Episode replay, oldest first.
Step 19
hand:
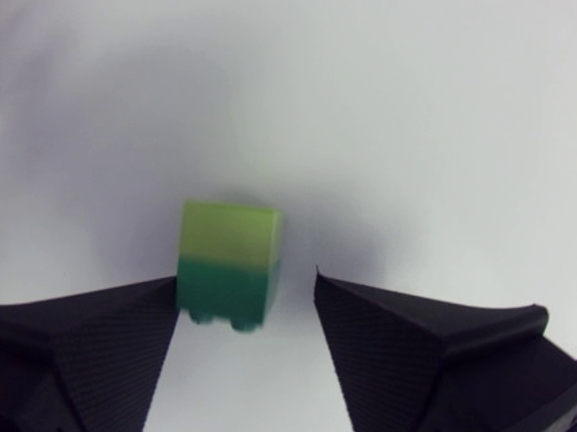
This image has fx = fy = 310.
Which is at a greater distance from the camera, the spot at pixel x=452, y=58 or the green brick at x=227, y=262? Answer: spot at pixel x=452, y=58
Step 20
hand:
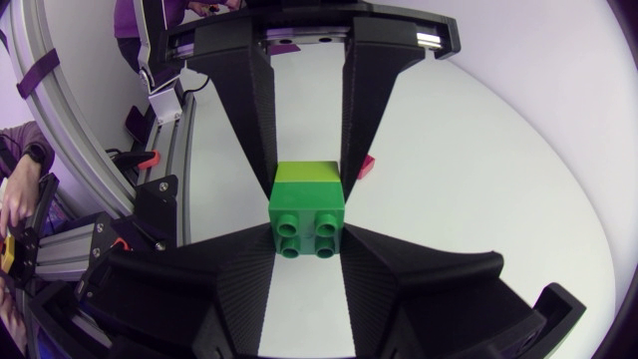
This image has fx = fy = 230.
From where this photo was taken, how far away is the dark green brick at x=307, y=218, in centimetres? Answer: 9.2
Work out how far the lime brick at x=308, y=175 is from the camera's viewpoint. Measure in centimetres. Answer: 11.0
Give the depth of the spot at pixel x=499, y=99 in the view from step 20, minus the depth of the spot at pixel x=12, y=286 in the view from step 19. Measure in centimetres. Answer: 36.4
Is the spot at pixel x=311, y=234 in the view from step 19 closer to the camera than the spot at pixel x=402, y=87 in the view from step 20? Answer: yes
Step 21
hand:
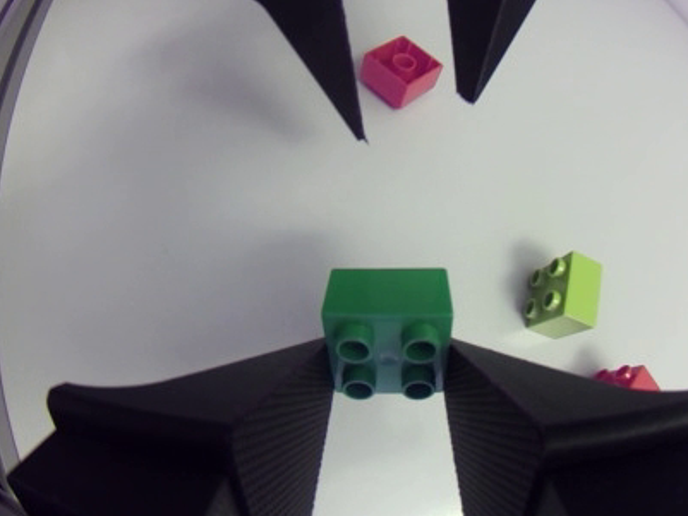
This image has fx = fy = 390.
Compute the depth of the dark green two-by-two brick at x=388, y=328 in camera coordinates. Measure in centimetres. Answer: 10.0
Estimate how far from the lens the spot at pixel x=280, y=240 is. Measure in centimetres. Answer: 17.2
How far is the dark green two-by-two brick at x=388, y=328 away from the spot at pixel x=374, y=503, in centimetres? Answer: 9.2
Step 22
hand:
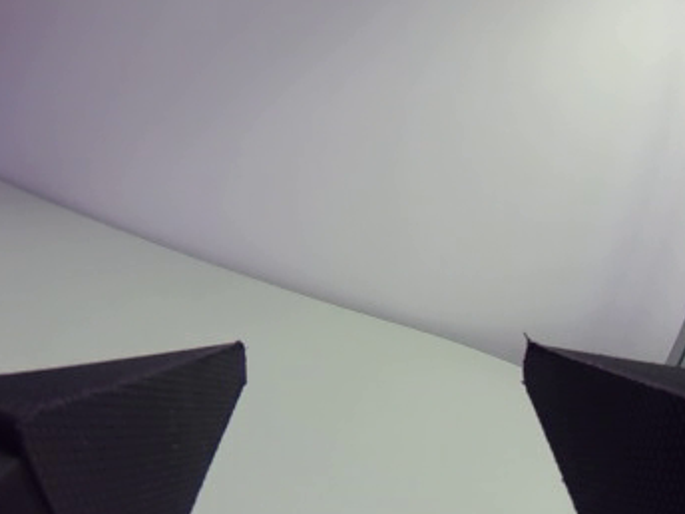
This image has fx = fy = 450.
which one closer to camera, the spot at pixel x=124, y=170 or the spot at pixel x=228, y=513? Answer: spot at pixel x=228, y=513
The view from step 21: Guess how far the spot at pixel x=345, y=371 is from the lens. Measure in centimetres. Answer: 10.8
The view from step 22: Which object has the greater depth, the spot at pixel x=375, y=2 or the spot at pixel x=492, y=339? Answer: spot at pixel x=492, y=339
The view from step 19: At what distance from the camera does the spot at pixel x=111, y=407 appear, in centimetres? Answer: 6.2
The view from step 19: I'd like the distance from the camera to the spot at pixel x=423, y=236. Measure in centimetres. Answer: 12.7
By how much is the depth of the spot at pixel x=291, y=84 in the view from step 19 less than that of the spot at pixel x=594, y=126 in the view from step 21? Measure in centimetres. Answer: 8.6
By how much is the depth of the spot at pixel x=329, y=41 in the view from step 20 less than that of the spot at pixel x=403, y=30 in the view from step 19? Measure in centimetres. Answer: 3.3
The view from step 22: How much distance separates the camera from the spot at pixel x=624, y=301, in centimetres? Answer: 77.6
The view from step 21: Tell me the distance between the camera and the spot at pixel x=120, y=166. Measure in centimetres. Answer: 17.5
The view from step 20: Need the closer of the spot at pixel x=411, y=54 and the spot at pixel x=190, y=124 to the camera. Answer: spot at pixel x=411, y=54
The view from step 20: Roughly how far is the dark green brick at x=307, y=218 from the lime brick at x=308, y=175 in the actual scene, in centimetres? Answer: 2.5
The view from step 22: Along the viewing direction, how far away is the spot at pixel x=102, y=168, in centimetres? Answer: 79.2
